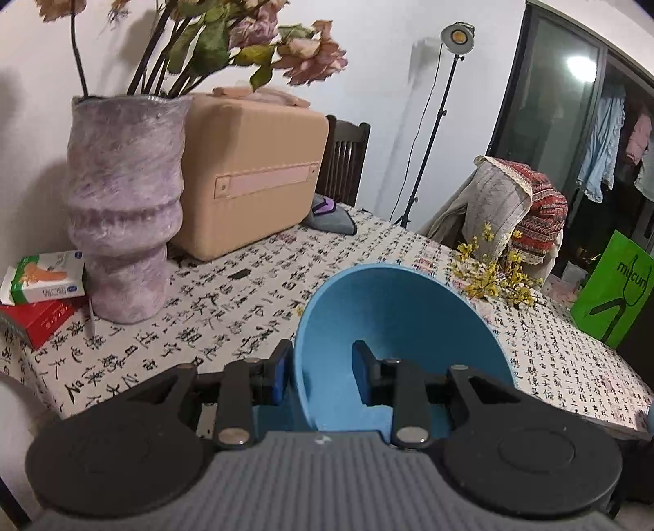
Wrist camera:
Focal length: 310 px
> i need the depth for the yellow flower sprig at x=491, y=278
554 millimetres
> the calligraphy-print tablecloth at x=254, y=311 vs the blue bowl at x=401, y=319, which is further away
the calligraphy-print tablecloth
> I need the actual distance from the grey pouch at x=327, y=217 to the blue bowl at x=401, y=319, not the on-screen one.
497 millimetres
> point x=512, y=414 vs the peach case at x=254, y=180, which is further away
the peach case at x=254, y=180
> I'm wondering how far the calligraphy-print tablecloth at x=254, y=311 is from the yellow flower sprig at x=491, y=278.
462 millimetres
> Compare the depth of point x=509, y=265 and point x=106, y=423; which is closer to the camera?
point x=106, y=423
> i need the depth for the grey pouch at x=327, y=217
675 millimetres
